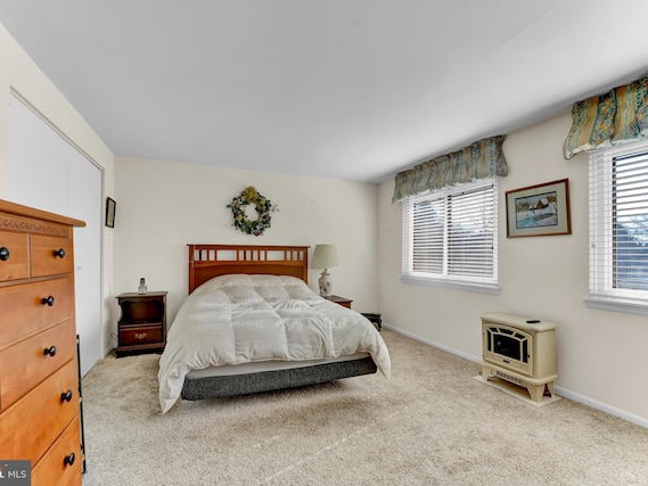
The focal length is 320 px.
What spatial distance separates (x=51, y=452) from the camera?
1016 millimetres

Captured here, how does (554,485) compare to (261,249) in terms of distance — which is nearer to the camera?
(554,485)

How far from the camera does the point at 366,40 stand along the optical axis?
1754 mm

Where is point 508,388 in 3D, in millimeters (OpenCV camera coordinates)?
(1572, 1245, 2749)

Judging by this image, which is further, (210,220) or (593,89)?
(210,220)

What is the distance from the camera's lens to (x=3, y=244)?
2.71 feet

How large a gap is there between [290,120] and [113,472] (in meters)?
2.70

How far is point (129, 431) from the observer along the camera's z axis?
78.6 inches

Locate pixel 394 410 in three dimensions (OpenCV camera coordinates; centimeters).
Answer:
(52, 124, 236)

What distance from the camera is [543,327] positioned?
2.58 m

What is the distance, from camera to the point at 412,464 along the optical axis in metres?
1.75

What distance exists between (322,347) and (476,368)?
179cm

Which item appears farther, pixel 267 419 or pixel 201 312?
pixel 201 312

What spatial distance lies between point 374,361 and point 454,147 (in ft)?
7.98

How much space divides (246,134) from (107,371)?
265cm

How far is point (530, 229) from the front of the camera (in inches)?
116

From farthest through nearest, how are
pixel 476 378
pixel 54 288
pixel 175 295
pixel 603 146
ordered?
1. pixel 175 295
2. pixel 476 378
3. pixel 603 146
4. pixel 54 288

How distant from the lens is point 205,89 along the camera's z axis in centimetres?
226

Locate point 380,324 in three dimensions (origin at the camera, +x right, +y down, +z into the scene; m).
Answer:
(0.87, 1.27, 4.92)

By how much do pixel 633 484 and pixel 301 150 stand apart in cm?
354

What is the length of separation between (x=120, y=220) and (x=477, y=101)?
13.1 feet

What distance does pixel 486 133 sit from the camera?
313cm

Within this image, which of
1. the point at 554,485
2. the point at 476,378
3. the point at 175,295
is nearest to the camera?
the point at 554,485
